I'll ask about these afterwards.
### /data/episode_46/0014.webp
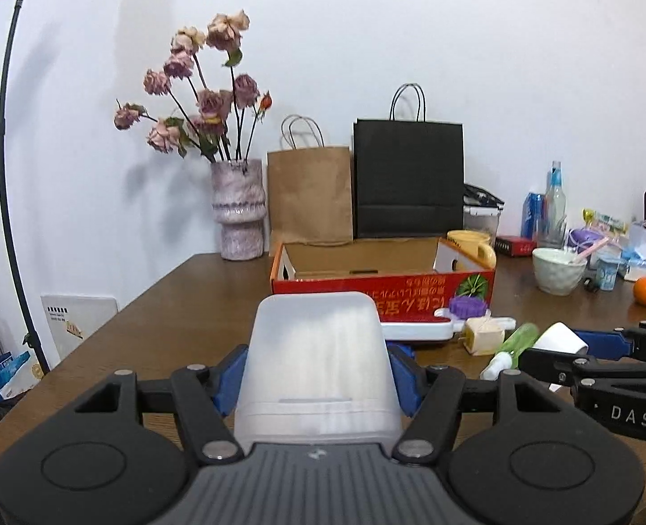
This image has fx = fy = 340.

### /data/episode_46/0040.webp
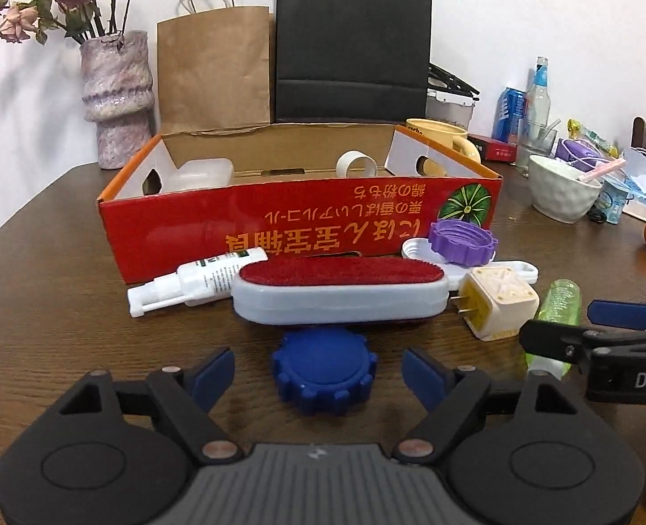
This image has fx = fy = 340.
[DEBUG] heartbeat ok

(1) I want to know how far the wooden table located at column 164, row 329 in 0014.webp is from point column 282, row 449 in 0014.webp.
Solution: Around 45.3cm
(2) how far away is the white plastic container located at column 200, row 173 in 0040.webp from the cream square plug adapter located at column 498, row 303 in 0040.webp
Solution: Around 28.8cm
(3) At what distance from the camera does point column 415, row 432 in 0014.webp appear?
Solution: Around 6.6cm
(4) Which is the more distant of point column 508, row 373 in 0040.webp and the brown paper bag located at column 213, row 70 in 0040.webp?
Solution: The brown paper bag located at column 213, row 70 in 0040.webp
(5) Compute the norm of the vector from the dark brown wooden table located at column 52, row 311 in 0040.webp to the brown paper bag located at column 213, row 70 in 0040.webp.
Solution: Around 45.5cm
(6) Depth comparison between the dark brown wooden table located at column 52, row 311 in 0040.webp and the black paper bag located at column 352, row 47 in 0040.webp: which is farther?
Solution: The black paper bag
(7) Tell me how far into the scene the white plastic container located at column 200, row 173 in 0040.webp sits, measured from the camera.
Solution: Around 31.3cm
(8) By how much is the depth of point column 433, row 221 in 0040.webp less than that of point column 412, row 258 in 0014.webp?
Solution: 40.7cm
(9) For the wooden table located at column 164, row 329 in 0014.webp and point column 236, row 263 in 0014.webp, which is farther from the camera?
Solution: Point column 236, row 263 in 0014.webp
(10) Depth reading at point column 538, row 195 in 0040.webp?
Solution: Around 39.0cm
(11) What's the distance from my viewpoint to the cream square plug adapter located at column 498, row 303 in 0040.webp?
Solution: Around 18.1cm
